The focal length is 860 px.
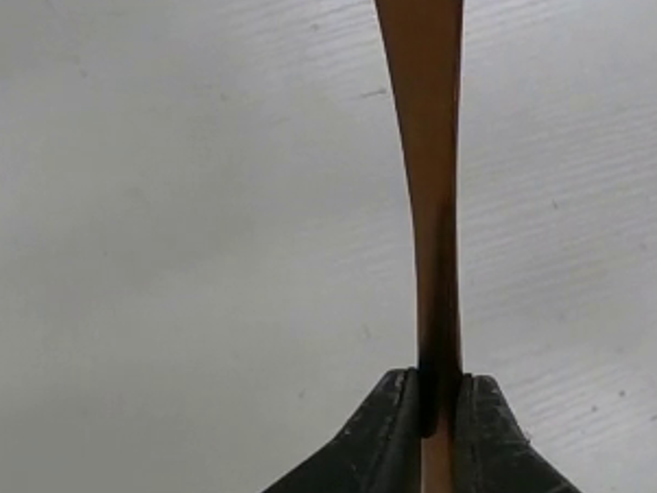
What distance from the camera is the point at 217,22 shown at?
30.2 cm

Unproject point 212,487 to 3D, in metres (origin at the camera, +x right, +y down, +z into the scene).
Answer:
(-0.043, 0.091, 0.326)

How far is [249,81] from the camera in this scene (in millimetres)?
306

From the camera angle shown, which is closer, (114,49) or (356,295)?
(114,49)

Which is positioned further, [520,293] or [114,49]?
[520,293]

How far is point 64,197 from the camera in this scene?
306mm

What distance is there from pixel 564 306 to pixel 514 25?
110mm

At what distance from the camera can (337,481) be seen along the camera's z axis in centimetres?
9.3

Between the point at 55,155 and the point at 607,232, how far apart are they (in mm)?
202

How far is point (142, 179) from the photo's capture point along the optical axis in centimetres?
30.8

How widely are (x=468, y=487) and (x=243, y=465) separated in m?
0.248

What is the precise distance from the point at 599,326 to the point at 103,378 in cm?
18.9

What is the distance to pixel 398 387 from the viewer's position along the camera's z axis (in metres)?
0.131

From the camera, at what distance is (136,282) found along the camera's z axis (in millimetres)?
312

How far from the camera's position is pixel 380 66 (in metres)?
0.309

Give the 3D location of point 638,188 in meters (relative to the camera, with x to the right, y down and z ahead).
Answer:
(0.122, -0.023, 0.326)

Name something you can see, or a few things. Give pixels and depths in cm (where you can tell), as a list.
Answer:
- tabletop [29, 199]: 30.5 cm
- all-gold utensil [407, 25]
